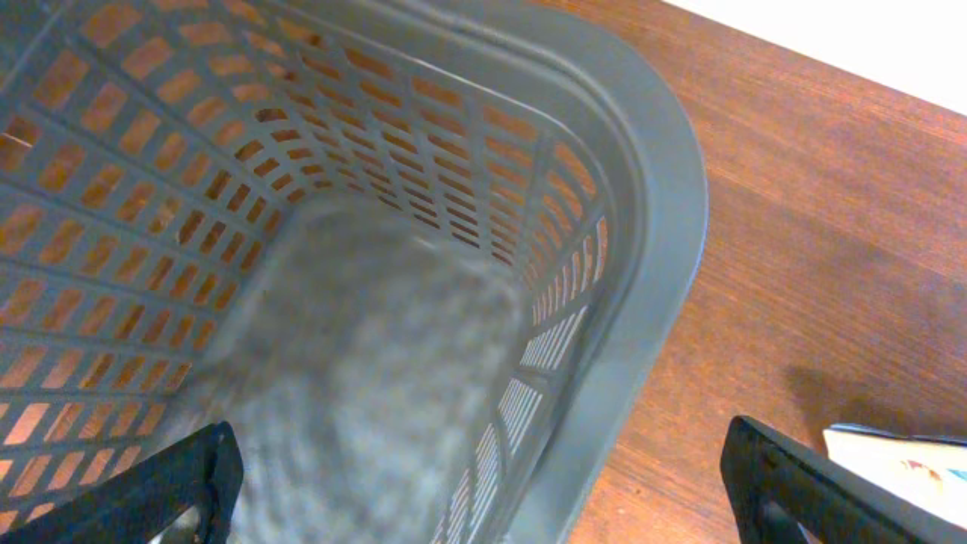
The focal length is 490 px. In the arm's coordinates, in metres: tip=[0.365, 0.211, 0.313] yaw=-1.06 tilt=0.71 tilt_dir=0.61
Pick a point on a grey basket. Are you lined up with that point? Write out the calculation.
Grey basket: at (203, 112)
Going straight down, the gripper lands at: (517, 409)
Offset right in the picture ≈ -0.193 m
Offset up in the picture ≈ 0.183 m
Picture right, in the arm's axes = (cos(yaw), sin(yaw)) = (cos(-1.06), sin(-1.06)) = (0.489, -0.872)
Picture up, in the arm's axes = (-sin(yaw), cos(yaw)) = (0.872, 0.489)
Move = offset right * picture right + offset up * picture up = -0.193 * (0.489, -0.872) + 0.183 * (0.872, 0.489) = (0.065, 0.258) m
Goal = tip + move = (0.365, 0.211) + (0.065, 0.258) = (0.430, 0.469) m
Distance to move = sqrt(0.065^2 + 0.258^2) = 0.266 m
Lined up (within 0.02 m)? 0.266 >= 0.02, so no
